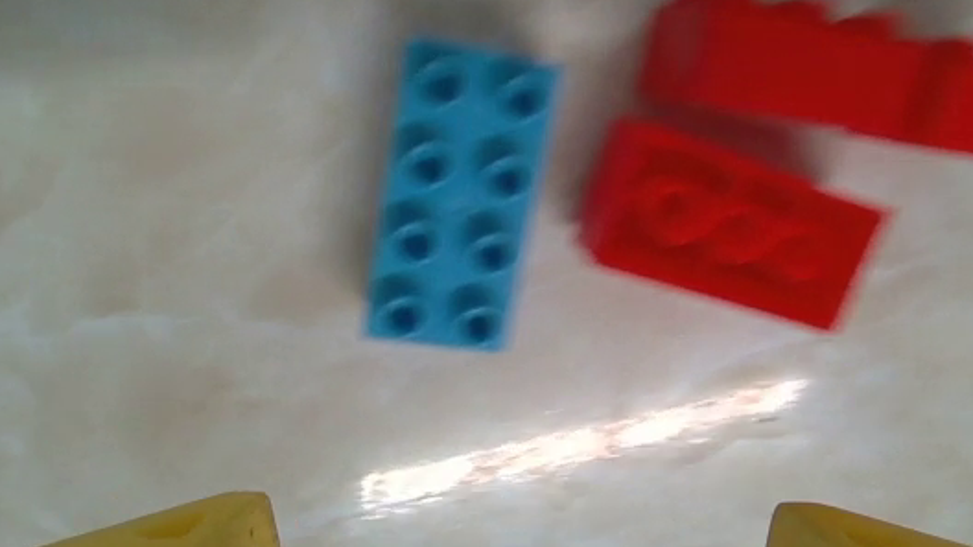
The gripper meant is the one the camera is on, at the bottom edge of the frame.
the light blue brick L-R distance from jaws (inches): left: 0.5
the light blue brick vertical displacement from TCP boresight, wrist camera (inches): up: 0.8
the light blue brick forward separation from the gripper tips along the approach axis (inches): 2.9
